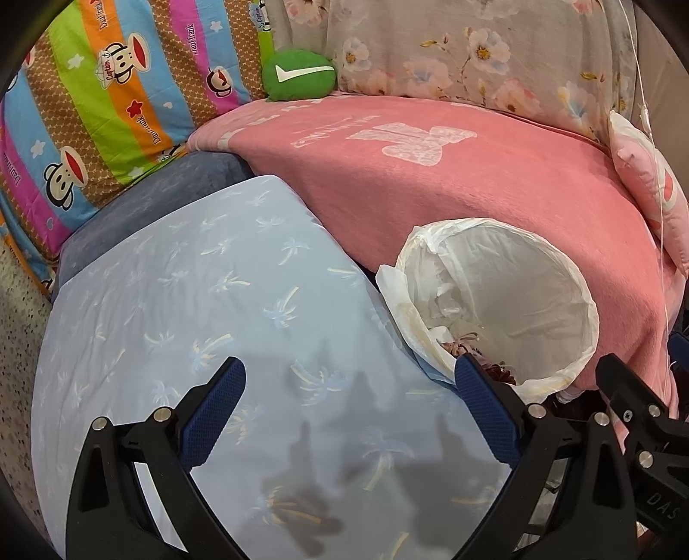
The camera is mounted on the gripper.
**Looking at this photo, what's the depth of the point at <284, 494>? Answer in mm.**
approx. 149 mm

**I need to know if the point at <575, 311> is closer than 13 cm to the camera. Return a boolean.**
false

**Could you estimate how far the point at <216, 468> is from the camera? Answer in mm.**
approx. 160 mm

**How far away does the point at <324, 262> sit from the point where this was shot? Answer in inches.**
approx. 12.4 in

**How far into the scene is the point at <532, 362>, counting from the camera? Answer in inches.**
approx. 12.5 in

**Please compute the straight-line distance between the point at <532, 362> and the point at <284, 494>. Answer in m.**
approx. 0.370 m

